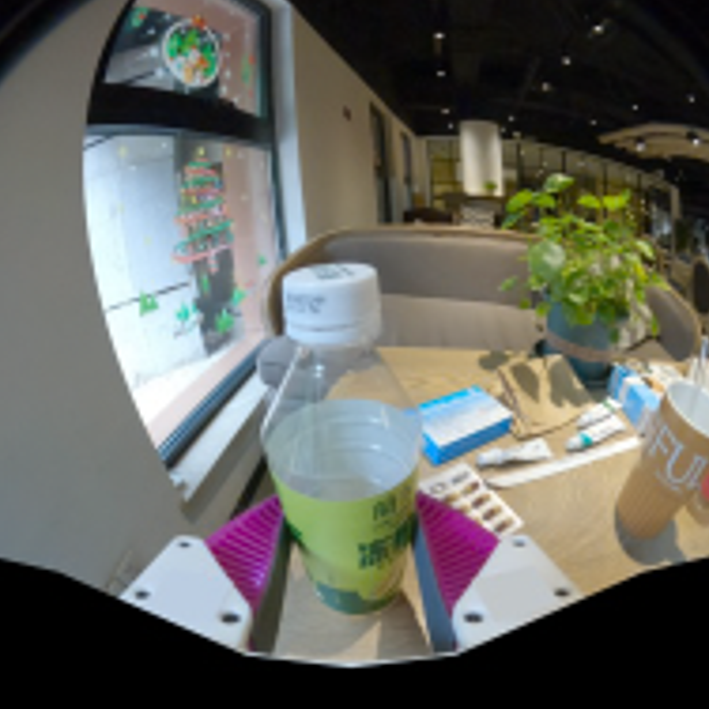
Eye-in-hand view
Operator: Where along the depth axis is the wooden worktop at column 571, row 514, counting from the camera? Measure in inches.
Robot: 8.7in.
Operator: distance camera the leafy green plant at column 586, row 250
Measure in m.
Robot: 0.318m.
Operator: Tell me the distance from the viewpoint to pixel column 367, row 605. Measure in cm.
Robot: 15.1cm.
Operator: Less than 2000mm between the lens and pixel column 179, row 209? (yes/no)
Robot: Yes.
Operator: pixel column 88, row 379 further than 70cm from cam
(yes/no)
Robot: No.
